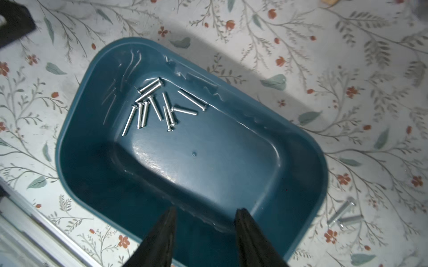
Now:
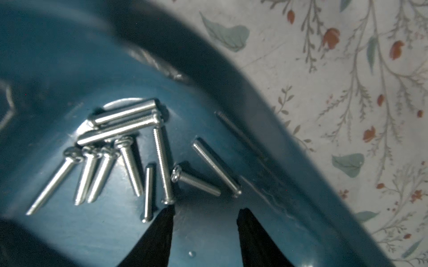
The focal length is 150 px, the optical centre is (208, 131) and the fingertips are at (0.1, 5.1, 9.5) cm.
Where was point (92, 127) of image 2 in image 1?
[139, 93]
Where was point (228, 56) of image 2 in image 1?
[184, 51]
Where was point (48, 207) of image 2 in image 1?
[129, 131]
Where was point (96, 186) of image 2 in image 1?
[144, 118]
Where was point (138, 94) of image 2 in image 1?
[152, 76]
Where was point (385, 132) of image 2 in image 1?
[291, 56]
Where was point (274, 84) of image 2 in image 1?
[209, 54]
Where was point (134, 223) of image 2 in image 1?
[163, 136]
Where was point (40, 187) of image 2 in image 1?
[125, 122]
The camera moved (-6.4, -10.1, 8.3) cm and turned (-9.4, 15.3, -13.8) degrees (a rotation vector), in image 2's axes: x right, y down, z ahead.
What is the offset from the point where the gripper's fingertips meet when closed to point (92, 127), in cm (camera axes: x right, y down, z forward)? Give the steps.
In image 1: (139, 93)
Lens distortion: small
With the camera's turn undone = (139, 93) rotated by (9.4, -15.3, 13.8) degrees = (93, 30)
Shift in y = 30 − 127 = -97 px
Pixels from centre = 30 − 131 = -101 px
Depth = (focal length × move down − pixels from centre × move ahead) / shift = (150 × (-10.1) − (-101) × 8.3) / (-97) = (-1515 − (-838.3)) / (-97) = -676.7 / (-97) = 7.0 cm
Right of the camera = (x − centre x) × depth / focal length = (92 − 208) × 7.0 / 150 = -5.4 cm
Down from the camera = (y − centre y) × depth / focal length = (127 − 131) × 7.0 / 150 = -0.2 cm
Offset = (right, down, depth) − fingertips = (-5.4, -0.2, 7.0) − (0.1, 5.1, 9.5) = (-5.5, -5.3, -2.5) cm
Between the fingers? no
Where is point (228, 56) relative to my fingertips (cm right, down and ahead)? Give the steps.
In image 1: (184, 51)
Lens distortion: small
With the camera's turn undone = (184, 51) rotated by (9.4, -15.3, 13.8) degrees = (163, -1)
Shift in x = 163 − 228 = -65 px
Pixels from centre = 163 − 208 = -45 px
Depth = (focal length × move right − pixels from centre × move ahead) / shift = (150 × (-6.4) − (-45) × 8.3) / (-65) = (-960 − (-373.5)) / (-65) = -586.5 / (-65) = 9.0 cm
Right of the camera ≈ 1.2 cm
Down from the camera ≈ -4.2 cm
Offset = (right, down, depth) − fingertips = (1.2, -4.2, 9.0) − (0.1, 5.1, 9.5) = (1.1, -9.3, -0.5) cm
Between the fingers? no
